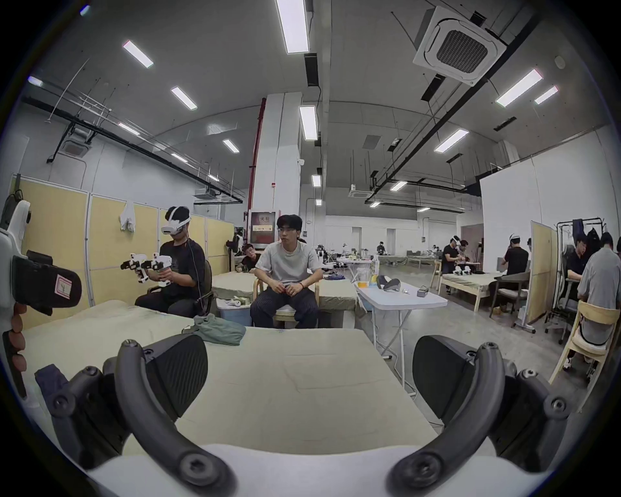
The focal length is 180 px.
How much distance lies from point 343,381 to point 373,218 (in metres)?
9.898

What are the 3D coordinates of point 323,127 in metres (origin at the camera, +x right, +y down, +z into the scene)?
(0.371, -3.434, 4.475)

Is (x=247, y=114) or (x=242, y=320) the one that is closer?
(x=242, y=320)

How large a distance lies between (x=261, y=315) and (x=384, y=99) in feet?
20.168

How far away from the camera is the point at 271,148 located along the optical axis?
4.095m

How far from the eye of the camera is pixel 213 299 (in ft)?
6.234

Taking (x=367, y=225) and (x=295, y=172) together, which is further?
(x=367, y=225)

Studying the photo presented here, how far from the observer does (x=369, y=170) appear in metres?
9.066

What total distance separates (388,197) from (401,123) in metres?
4.868

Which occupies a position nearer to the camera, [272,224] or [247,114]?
[272,224]

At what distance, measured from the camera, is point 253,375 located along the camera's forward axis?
22.26 inches

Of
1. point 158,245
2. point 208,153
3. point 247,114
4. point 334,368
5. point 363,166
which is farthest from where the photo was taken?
point 363,166

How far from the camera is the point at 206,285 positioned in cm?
144.7

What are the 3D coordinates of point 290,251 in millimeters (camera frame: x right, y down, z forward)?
(-173, 19, 1597)

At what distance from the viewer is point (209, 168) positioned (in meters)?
8.376

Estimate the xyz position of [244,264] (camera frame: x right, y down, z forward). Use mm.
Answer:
(-1220, 277, 3232)

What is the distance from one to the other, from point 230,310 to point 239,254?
2110 millimetres

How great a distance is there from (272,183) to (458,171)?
31.507 ft

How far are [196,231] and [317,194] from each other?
788.6 centimetres

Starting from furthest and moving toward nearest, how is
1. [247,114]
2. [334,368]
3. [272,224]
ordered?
[247,114]
[272,224]
[334,368]

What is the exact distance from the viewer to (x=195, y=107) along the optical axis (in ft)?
12.827

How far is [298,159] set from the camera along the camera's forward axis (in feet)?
13.568

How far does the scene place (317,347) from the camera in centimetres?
81.0
